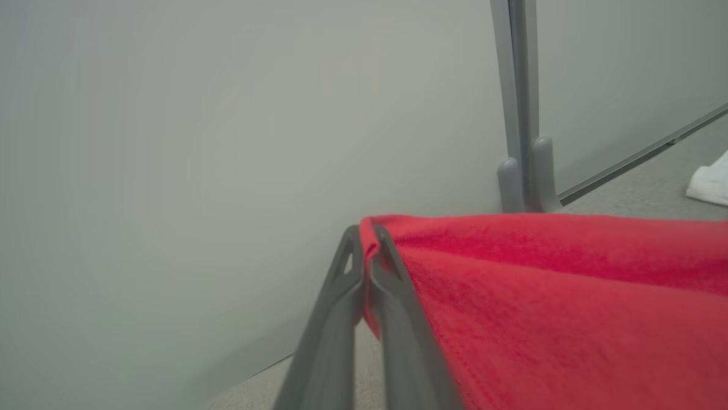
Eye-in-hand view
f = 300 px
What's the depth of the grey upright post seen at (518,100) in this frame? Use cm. 45.9 centimetres.
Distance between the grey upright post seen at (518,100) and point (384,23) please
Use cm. 24.8 centimetres.
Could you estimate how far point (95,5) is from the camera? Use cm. 26.0 centimetres.
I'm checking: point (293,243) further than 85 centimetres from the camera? Nope.
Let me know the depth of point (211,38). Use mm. 300 millimetres.
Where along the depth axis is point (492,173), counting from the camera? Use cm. 51.2 centimetres.
